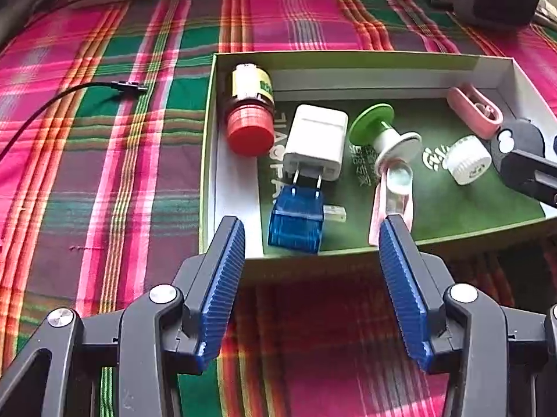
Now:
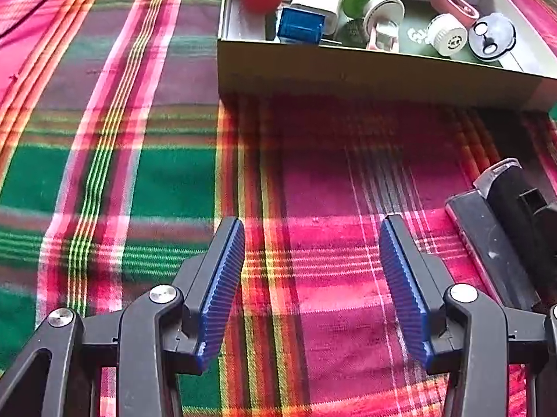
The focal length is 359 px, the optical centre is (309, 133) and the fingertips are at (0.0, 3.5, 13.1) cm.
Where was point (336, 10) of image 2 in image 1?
[340, 149]
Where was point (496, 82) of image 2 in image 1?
[520, 232]
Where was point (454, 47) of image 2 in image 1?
[475, 175]
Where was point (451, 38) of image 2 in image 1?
[473, 168]
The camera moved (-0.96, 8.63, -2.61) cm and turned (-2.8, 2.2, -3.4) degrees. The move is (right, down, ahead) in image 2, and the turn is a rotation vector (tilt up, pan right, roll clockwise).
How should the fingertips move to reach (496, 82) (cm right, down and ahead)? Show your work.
Same point in image 1: (520, 232)
Lens distortion: too large to triangulate
Depth by eye ≈ 20.3 cm
Right of the camera ≈ 11.8 cm
Down from the camera ≈ -3.2 cm
From the fingertips = (right, down, depth) − fingertips = (11.8, -3.2, 20.3) − (0.0, 3.5, 13.1) = (11.8, -6.7, 7.2) cm
Would the fingertips close on that exact spot? no
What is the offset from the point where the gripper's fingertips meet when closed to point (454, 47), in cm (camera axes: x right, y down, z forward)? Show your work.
Same point in image 1: (475, 175)
Lens distortion: too large to triangulate
Depth by eye ≈ 24.6 cm
Right of the camera ≈ 10.8 cm
Down from the camera ≈ -6.4 cm
From the fingertips = (right, down, depth) − fingertips = (10.8, -6.4, 24.6) − (0.0, 3.5, 13.1) = (10.8, -9.9, 11.5) cm
Would the fingertips close on that exact spot? no
